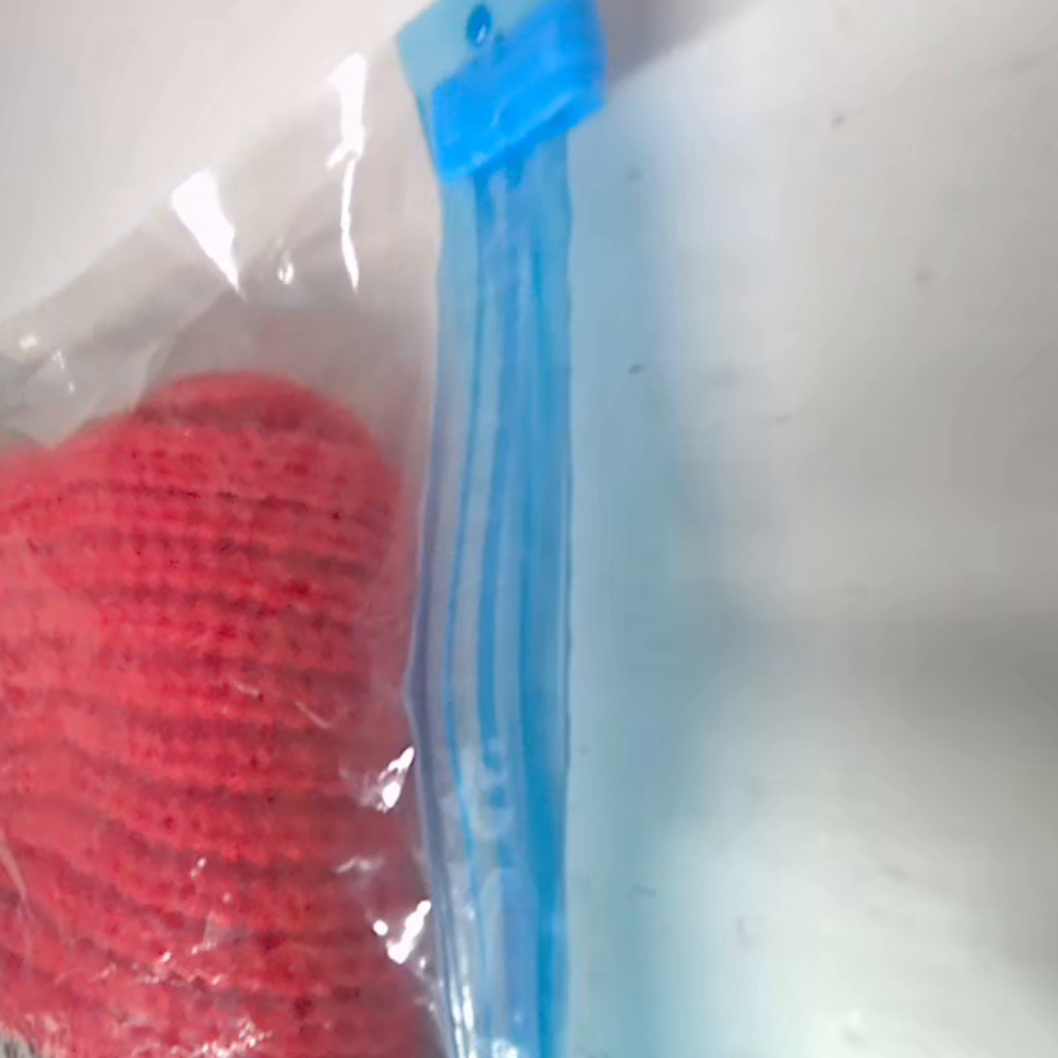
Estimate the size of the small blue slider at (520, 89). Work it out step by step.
Physical size ≈ 2.7 cm
Edge pixels: (434, 151), (602, 32)
Size in the image = sqrt((602 - 434)^2 + (151 - 32)^2) = 206 px
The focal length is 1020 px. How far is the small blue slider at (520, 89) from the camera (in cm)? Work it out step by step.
Depth = focal length * physical size / size in the image = 1020 * 2.7 / 206 = 13.4 cm
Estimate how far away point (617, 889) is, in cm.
14.9
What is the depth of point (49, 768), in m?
0.164
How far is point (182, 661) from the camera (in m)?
0.143
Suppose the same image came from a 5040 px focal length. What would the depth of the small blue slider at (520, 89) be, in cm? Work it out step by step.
Depth = focal length * physical size / size in the image = 5040 * 2.7 / 206 = 66.1 cm
